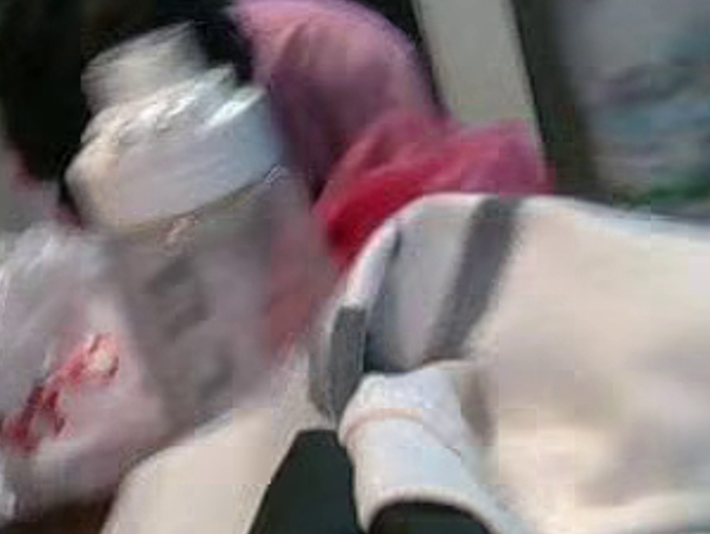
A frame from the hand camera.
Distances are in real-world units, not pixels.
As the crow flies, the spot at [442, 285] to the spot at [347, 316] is 1.3 cm.
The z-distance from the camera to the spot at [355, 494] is 8.2 cm.
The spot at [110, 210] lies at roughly 29.4 cm from the camera.
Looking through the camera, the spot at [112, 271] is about 31.2 cm away.
